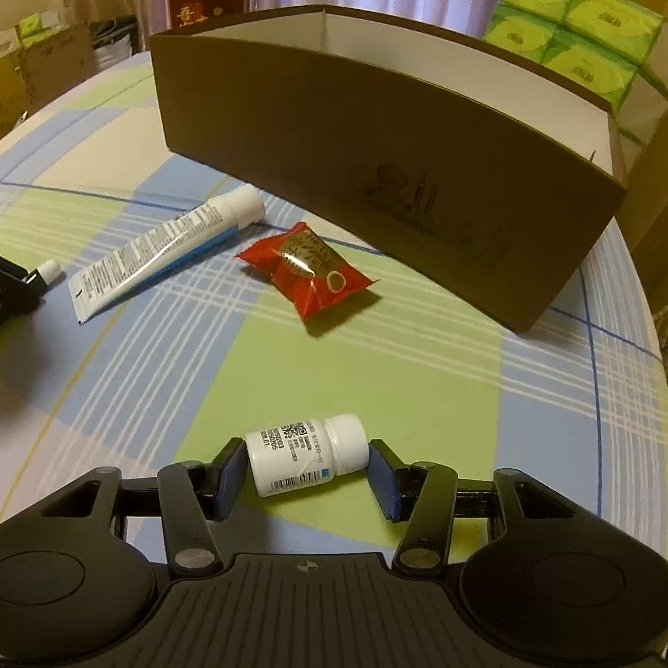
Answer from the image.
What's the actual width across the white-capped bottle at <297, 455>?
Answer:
Side to side, the width of the white-capped bottle at <297, 455> is about 0.024 meters.
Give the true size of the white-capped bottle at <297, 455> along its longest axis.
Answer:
The object referred to as the white-capped bottle at <297, 455> is roughly 0.043 meters long.
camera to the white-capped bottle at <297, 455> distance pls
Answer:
The photo places the white-capped bottle at <297, 455> at a depth of 0.131 meters.
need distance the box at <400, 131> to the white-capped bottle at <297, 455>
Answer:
The white-capped bottle at <297, 455> lies at a distance from the box at <400, 131> of about 0.163 meters.
